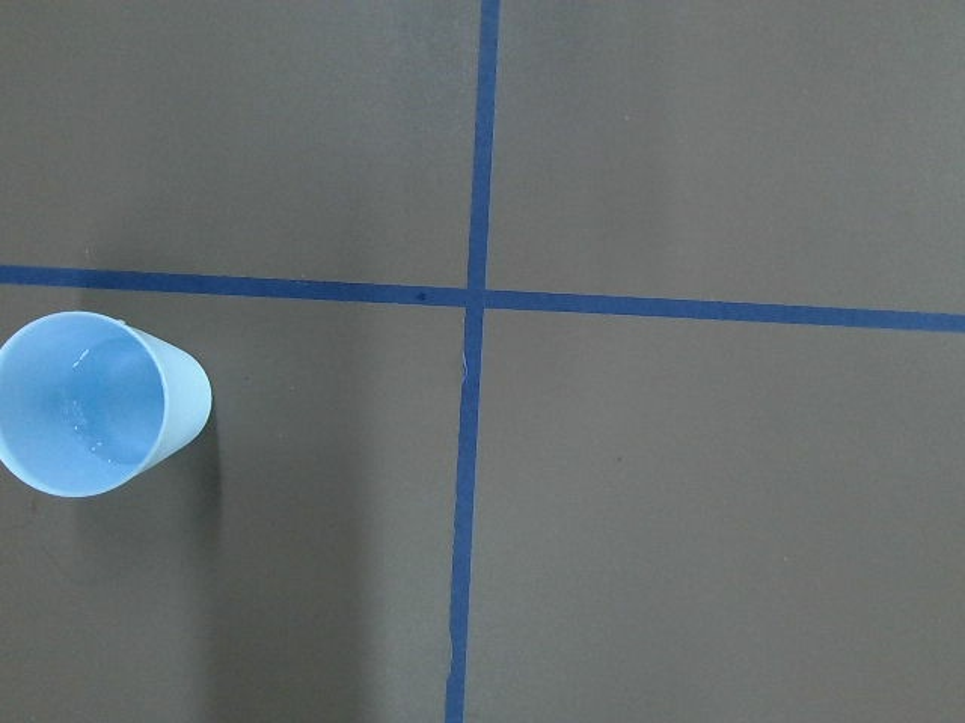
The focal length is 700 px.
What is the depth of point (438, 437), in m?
0.389
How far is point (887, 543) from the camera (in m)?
0.398
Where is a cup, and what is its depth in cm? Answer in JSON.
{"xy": [101, 399], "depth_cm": 35.8}
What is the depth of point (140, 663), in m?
0.380
